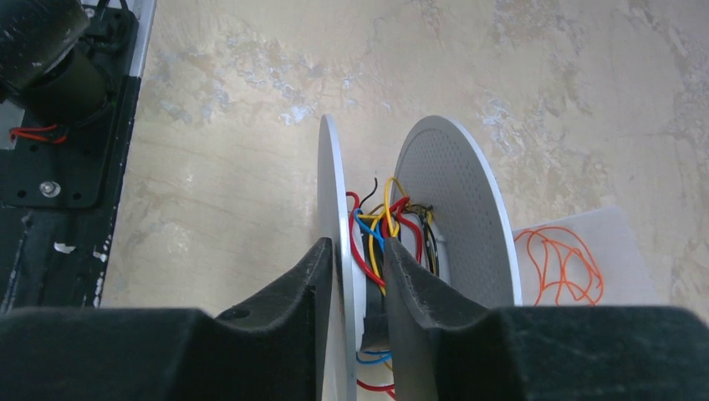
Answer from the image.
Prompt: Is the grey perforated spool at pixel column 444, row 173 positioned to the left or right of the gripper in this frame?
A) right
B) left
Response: A)

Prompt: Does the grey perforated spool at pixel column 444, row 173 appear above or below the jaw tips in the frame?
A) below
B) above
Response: B)

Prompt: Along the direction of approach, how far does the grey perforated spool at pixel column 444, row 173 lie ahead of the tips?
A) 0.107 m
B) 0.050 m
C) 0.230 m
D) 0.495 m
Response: B)

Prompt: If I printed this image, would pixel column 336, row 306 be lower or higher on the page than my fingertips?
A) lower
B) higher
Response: A)

